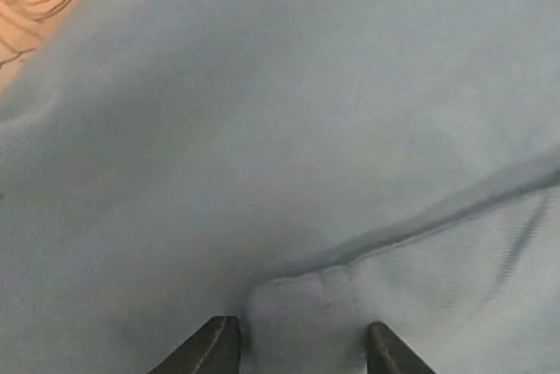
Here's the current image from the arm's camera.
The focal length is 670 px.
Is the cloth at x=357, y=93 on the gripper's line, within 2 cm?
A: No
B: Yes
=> A: No
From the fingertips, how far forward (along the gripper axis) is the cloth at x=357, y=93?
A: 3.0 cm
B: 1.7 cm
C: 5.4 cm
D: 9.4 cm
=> A: 3.0 cm
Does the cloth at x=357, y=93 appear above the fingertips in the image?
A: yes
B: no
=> A: yes
